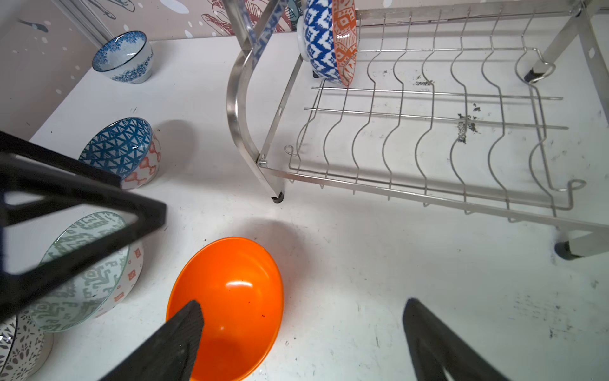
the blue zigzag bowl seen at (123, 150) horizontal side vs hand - left
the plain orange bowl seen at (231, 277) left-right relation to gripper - left
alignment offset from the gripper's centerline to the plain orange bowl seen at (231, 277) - left 0.078m; down 0.104m
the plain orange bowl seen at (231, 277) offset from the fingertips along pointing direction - 0.111m
